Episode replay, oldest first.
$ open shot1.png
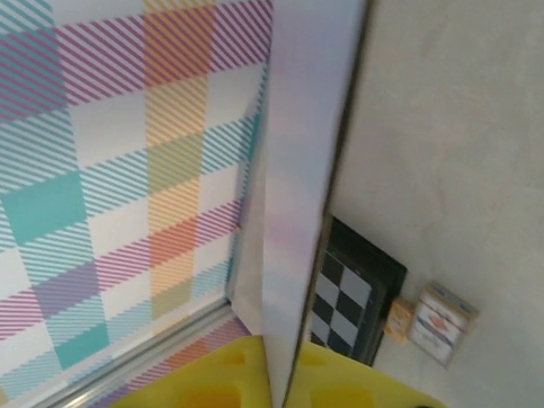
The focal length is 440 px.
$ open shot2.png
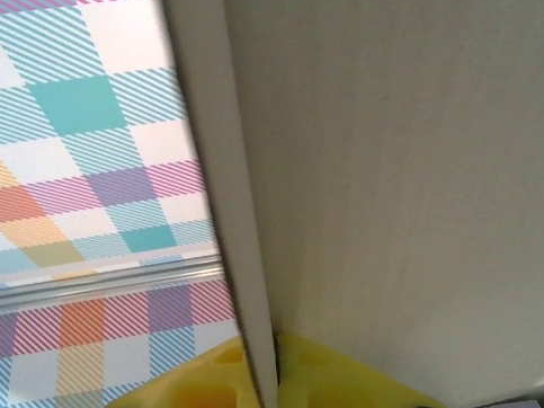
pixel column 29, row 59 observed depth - 17.7 inches
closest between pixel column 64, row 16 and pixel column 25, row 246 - pixel column 64, row 16
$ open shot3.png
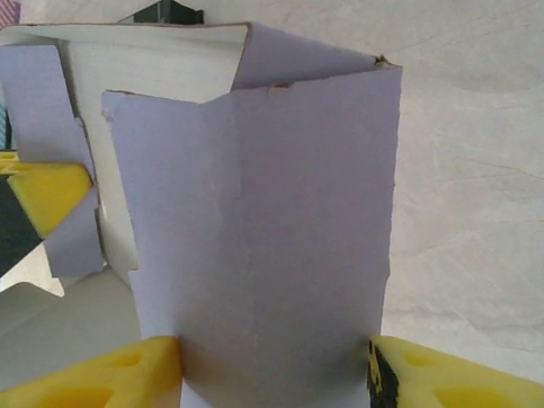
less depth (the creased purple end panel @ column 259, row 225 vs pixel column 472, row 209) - the creased purple end panel @ column 259, row 225
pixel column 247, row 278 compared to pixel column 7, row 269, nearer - pixel column 247, row 278
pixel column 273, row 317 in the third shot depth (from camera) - 2.9 inches
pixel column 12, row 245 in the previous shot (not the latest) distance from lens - 29.6 inches
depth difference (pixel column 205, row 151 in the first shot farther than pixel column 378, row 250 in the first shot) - 3.9 inches
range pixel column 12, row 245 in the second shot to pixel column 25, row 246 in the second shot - 0.8 inches
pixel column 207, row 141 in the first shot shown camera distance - 24.7 inches
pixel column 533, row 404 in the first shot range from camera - 17.9 inches
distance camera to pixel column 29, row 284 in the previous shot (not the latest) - 34.8 inches
